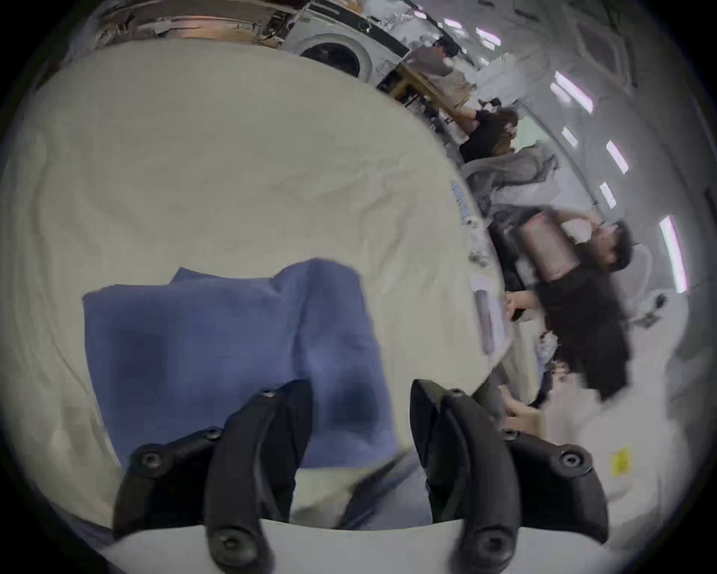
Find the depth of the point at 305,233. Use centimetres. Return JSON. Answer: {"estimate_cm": 23.3}
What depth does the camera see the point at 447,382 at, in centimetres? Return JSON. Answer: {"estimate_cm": 33.3}
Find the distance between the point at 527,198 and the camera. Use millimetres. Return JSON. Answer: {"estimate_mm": 1253}
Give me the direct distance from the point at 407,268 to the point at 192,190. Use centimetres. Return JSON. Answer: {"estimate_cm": 31.5}
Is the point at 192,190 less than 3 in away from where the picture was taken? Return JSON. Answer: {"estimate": false}
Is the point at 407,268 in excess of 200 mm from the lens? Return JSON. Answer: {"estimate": true}
